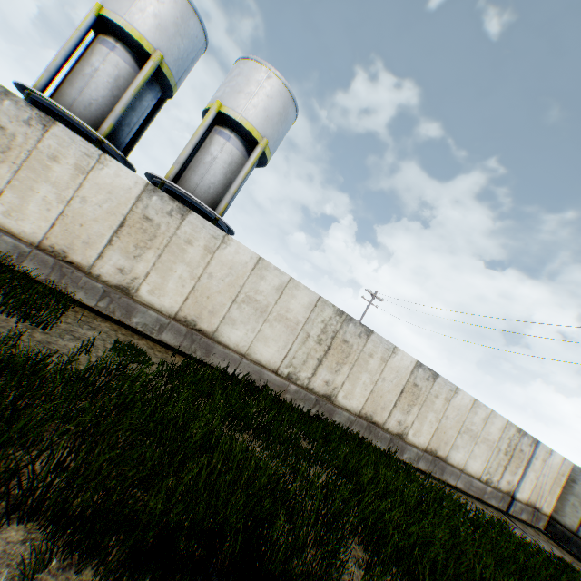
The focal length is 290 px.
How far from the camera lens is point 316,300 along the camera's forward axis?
32.0ft

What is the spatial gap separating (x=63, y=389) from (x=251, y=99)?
1472 cm

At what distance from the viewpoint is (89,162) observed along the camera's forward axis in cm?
748

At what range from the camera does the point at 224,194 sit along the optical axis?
1488 cm

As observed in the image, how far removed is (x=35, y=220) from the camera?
23.7 ft

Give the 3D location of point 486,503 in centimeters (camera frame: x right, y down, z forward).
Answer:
(913, 994, 1356)

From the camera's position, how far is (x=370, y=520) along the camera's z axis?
16.5 feet

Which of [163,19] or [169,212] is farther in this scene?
[163,19]

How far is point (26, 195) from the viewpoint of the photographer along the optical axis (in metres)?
7.14

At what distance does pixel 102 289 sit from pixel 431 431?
12.9 metres

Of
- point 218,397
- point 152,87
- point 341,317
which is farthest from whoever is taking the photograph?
point 152,87

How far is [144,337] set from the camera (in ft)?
27.5

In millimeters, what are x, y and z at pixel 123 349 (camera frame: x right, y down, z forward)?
(-3676, 1292, 6410)

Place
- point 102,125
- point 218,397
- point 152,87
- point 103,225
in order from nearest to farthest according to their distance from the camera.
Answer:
point 218,397 < point 103,225 < point 102,125 < point 152,87

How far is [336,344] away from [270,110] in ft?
39.5

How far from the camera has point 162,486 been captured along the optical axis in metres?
2.95

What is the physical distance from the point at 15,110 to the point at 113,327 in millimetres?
5665

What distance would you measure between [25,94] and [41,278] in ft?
32.8

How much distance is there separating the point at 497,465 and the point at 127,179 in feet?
60.3

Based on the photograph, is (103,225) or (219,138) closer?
(103,225)

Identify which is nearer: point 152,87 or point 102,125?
point 102,125

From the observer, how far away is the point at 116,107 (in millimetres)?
12641

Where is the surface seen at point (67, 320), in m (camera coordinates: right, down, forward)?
(-5.01, 0.66, 6.53)
